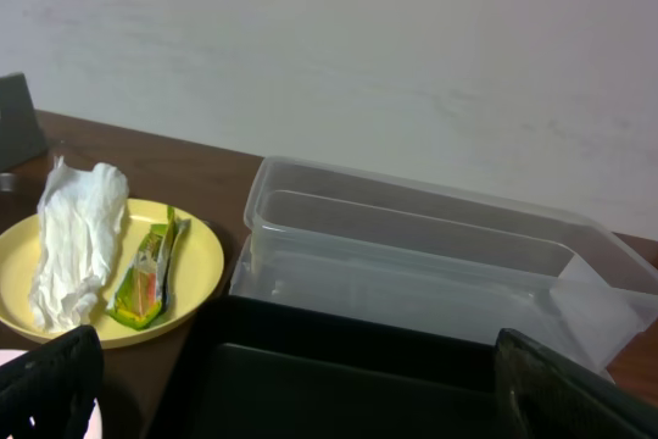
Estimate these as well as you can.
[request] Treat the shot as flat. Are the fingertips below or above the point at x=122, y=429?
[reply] above
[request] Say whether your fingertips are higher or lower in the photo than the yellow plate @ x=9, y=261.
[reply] lower
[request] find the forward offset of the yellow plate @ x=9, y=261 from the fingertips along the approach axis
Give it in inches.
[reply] about 8in
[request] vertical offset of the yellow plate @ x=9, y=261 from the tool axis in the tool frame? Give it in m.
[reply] 0.09m down
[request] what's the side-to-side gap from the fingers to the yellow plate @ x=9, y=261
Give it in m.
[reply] 0.23m to the left
